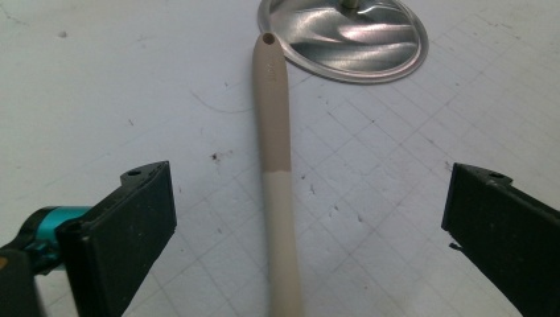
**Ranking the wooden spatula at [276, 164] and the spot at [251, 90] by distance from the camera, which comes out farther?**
The spot at [251, 90].

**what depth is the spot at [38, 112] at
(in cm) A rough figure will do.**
17 cm.

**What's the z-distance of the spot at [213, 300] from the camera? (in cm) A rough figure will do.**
12 cm.

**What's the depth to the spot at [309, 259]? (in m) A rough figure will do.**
0.14 m.

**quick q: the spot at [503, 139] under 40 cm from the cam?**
Yes.

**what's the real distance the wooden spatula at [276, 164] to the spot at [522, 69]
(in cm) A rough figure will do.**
24 cm.

